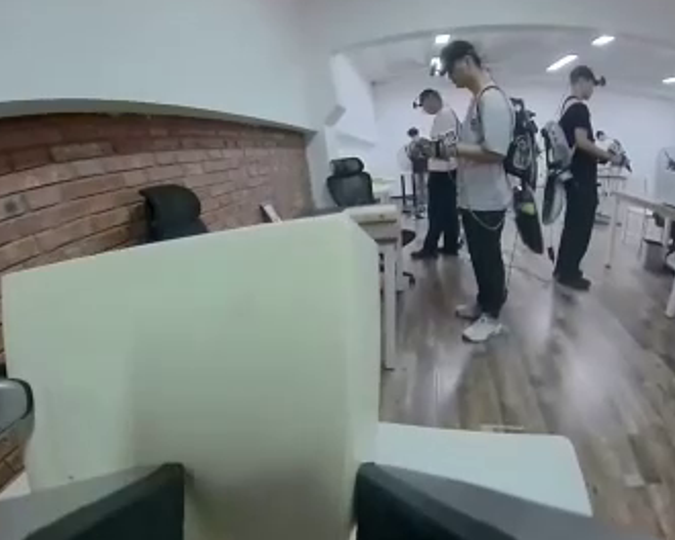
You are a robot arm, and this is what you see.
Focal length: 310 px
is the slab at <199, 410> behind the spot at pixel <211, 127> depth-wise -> No
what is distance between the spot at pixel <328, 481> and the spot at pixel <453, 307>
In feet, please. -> 8.2
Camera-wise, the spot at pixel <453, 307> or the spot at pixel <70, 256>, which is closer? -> spot at pixel <70, 256>
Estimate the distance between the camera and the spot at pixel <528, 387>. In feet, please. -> 5.0
